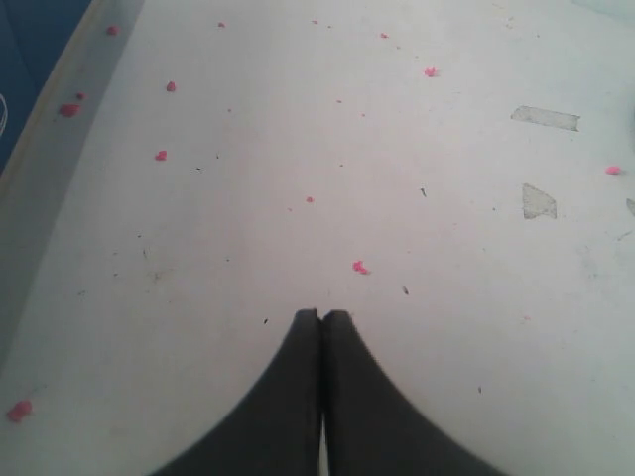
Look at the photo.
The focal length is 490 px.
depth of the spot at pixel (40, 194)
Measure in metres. About 0.280 m
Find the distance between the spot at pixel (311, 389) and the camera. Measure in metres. About 0.082 m
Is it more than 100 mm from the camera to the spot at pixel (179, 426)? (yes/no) Yes
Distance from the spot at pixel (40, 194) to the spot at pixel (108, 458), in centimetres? About 15.6 cm
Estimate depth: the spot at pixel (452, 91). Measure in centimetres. About 38.3 cm
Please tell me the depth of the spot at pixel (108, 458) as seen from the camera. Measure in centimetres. About 19.5 cm
